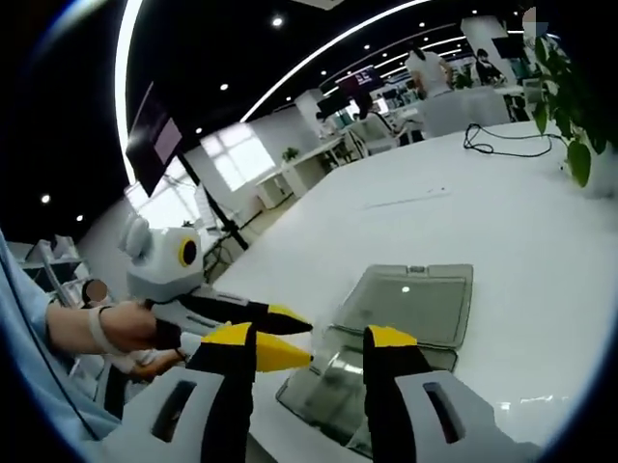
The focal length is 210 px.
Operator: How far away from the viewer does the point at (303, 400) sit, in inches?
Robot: 7.7 in
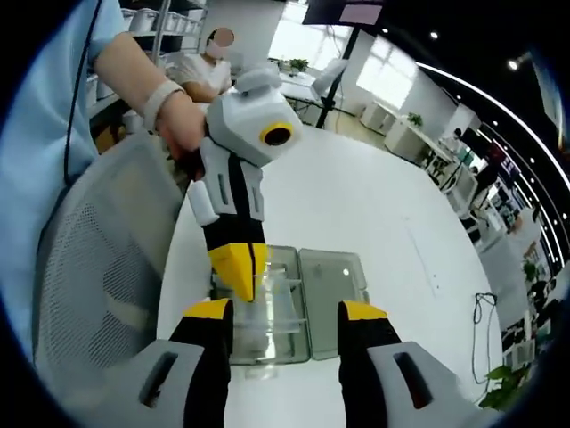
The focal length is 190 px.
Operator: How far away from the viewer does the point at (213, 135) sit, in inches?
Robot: 5.0 in
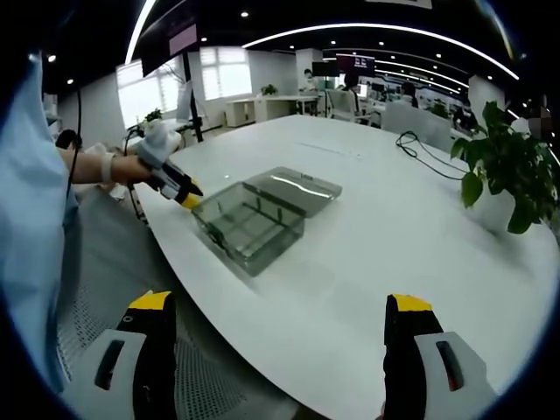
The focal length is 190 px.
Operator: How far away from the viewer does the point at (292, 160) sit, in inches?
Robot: 21.0 in
